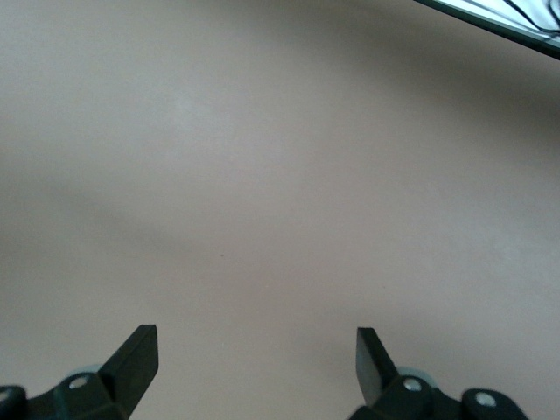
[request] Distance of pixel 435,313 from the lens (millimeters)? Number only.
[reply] 446
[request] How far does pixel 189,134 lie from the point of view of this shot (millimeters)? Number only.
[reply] 475
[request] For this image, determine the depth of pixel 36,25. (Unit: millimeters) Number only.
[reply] 494
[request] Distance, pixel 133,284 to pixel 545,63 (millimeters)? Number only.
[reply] 629
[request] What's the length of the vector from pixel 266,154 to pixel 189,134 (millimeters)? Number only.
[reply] 113
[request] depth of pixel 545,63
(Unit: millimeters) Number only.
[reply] 430
